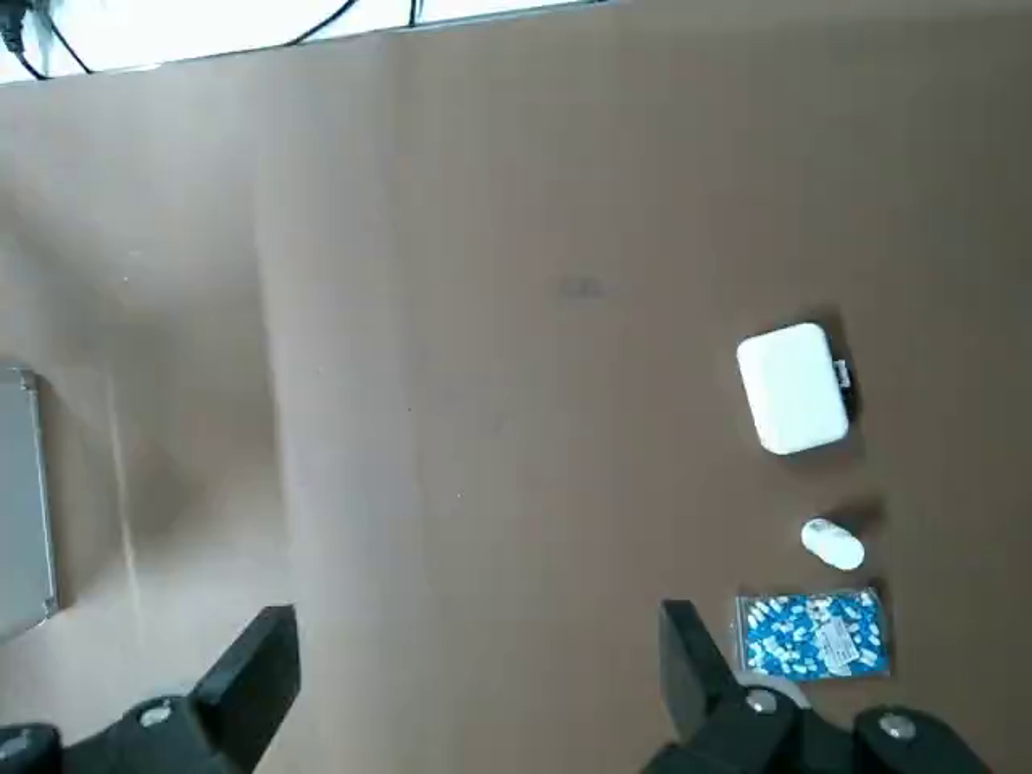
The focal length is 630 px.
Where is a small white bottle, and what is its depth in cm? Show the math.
Location: (826, 539)
Edge pixels: (802, 529), (862, 559)
Size in the image = √((862 − 802)² + (559 − 529)²) = 67 px
Actual size ≈ 5.9 cm
Depth = focal length × actual size / size in the image = 630 × 5.9 / 67 = 55.5 cm
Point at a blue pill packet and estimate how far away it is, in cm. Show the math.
Location: (803, 637)
Edge pixels: (741, 641), (888, 631)
Size in the image = √((888 − 741)² + (641 − 631)²) = 147 px
Actual size ≈ 13.6 cm
Depth = focal length × actual size / size in the image = 630 × 13.6 / 147 = 58.3 cm
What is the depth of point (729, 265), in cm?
58.0
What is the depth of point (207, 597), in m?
0.610
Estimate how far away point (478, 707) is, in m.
0.601
